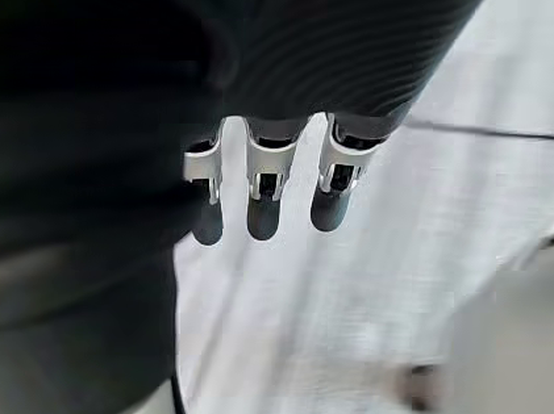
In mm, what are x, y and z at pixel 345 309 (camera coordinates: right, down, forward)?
(92, 138, 532)

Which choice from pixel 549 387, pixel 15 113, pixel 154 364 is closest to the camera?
pixel 15 113

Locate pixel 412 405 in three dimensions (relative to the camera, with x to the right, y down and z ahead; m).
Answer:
(0.164, 0.241, 0.473)

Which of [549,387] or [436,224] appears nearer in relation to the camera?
[549,387]

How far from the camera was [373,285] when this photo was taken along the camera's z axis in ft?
1.751

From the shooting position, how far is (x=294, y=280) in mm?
566

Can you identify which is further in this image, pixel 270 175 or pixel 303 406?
pixel 303 406

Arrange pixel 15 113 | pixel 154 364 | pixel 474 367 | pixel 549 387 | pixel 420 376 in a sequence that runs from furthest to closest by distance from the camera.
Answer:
pixel 420 376, pixel 474 367, pixel 549 387, pixel 154 364, pixel 15 113

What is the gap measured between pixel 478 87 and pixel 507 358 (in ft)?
1.721

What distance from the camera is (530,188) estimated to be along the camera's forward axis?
530mm

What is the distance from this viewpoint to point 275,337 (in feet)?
1.781

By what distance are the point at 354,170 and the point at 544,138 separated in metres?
0.501

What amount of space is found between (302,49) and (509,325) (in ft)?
0.451

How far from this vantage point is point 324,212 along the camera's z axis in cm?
18.8

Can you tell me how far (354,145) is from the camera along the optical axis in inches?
5.45

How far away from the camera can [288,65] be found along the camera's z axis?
7.7 cm

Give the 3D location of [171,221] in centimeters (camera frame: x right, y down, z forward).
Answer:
(-1.6, 0.2, 6.1)

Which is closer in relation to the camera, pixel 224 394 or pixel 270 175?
pixel 270 175

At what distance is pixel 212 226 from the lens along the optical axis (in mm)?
166

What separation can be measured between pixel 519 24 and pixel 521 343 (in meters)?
0.597

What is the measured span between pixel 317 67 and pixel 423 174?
1.735 ft

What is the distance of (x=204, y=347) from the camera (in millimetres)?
567

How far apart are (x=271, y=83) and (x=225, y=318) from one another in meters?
0.536
